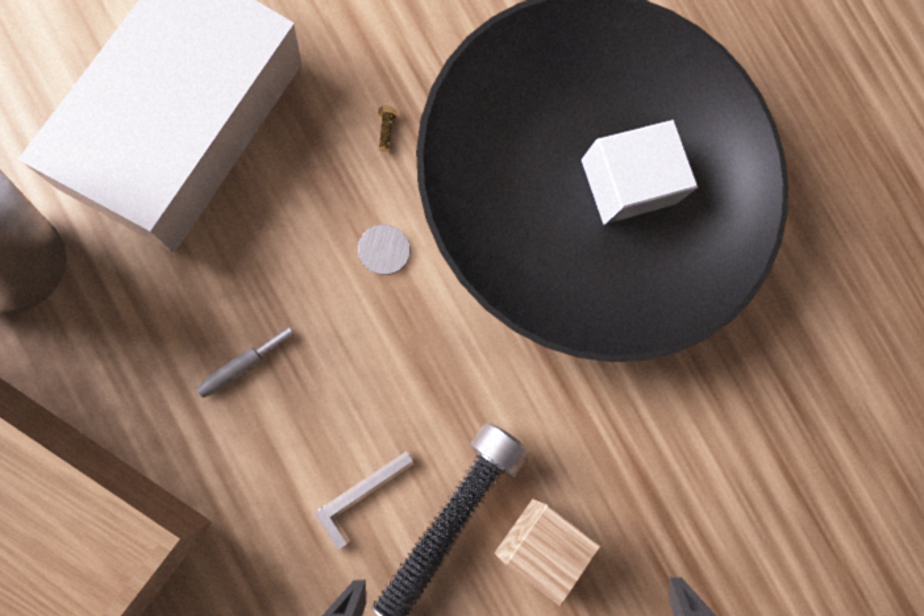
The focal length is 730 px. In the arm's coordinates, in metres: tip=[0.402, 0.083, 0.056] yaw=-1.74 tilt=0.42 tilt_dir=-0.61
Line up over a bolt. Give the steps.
Bolt: at (440, 539)
Spot straight below the gripper: (455, 521)
Gap right in the image ~ -0.006 m
Gap up in the image ~ -0.007 m
Image right, in the arm's axes = (cos(yaw), sin(yaw)) = (cos(-1.74), sin(-1.74)) = (-0.168, -0.986)
Image up, in the arm's axes = (-sin(yaw), cos(yaw)) = (0.986, -0.168)
Move = gap right * image right + gap up * image up = -0.006 * (-0.168, -0.986) + (-0.007) * (0.986, -0.168) = (-0.006, 0.007) m
Goal = tip + move = (0.402, 0.083) + (-0.006, 0.007) = (0.396, 0.090) m
Distance to move = sqrt((-0.006)**2 + 0.007**2) = 0.009 m
Lined up to begin with (within 0.02 m)? 0.009 < 0.02, so yes
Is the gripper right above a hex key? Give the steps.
Hex key: at (357, 495)
Spot straight below the gripper: (455, 521)
Gap right in the image ~ -0.041 m
Gap up in the image ~ 0.010 m
Image right, in the arm's axes = (cos(yaw), sin(yaw)) = (cos(-1.74), sin(-1.74)) = (-0.168, -0.986)
Image up, in the arm's axes = (-sin(yaw), cos(yaw)) = (0.986, -0.168)
Move = gap right * image right + gap up * image up = -0.041 * (-0.168, -0.986) + 0.010 * (0.986, -0.168) = (0.017, 0.039) m
Goal = tip + move = (0.402, 0.083) + (0.017, 0.039) = (0.419, 0.122) m
Distance to move = sqrt(0.017**2 + 0.039**2) = 0.043 m
Lined up (within 0.02 m)? 0.043 >= 0.02, so no
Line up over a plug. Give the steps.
Plug: at (240, 365)
Spot straight below the gripper: (455, 521)
Gap right in the image ~ -0.092 m
Gap up in the image ~ 0.066 m
Image right, in the arm's axes = (cos(yaw), sin(yaw)) = (cos(-1.74), sin(-1.74)) = (-0.168, -0.986)
Image up, in the arm's axes = (-sin(yaw), cos(yaw)) = (0.986, -0.168)
Move = gap right * image right + gap up * image up = -0.092 * (-0.168, -0.986) + 0.066 * (0.986, -0.168) = (0.081, 0.080) m
Goal = tip + move = (0.402, 0.083) + (0.081, 0.080) = (0.483, 0.163) m
Distance to move = sqrt(0.081**2 + 0.080**2) = 0.114 m
Lined up to begin with (within 0.02 m)? 0.114 >= 0.02, so no
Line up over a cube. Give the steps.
Cube: at (546, 550)
Spot straight below the gripper: (455, 521)
Gap right in the image ~ 0.038 m
Gap up in the image ~ -0.012 m
Image right, in the arm's axes = (cos(yaw), sin(yaw)) = (cos(-1.74), sin(-1.74)) = (-0.168, -0.986)
Image up, in the arm's axes = (-sin(yaw), cos(yaw)) = (0.986, -0.168)
Move = gap right * image right + gap up * image up = 0.038 * (-0.168, -0.986) + (-0.012) * (0.986, -0.168) = (-0.018, -0.035) m
Goal = tip + move = (0.402, 0.083) + (-0.018, -0.035) = (0.384, 0.048) m
Distance to move = sqrt((-0.018)**2 + (-0.035)**2) = 0.039 m
Lined up to begin with (within 0.02 m)? 0.039 >= 0.02, so no
